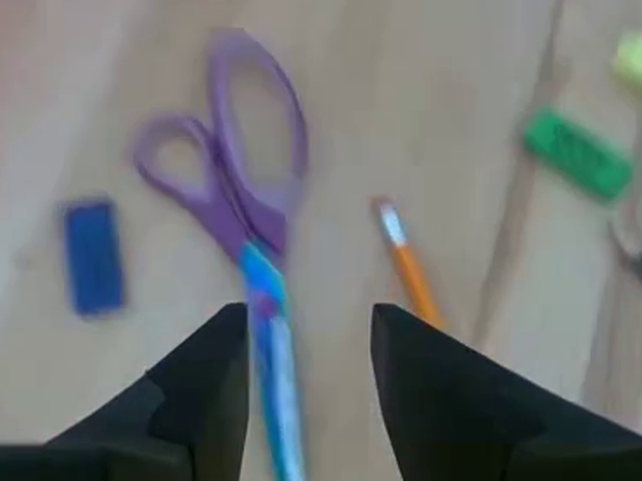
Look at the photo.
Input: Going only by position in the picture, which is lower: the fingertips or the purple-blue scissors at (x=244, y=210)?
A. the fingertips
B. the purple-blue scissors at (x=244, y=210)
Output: A.
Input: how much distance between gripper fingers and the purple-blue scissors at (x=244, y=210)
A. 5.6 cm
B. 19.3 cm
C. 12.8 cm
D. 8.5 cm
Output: C.
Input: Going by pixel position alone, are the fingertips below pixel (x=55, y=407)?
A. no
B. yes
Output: A.
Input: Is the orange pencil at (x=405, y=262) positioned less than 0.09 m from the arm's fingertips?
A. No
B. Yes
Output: A.
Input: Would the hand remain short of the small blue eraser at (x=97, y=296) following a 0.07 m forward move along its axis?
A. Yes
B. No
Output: A.
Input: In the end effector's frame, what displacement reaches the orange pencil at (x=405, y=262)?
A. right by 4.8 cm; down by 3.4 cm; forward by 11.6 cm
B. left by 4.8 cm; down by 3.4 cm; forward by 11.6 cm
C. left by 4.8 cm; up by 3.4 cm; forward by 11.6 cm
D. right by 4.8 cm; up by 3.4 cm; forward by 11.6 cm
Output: A.
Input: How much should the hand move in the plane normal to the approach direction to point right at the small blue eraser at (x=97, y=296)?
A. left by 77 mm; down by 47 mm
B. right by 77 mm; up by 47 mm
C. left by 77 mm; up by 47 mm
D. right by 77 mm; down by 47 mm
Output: A.
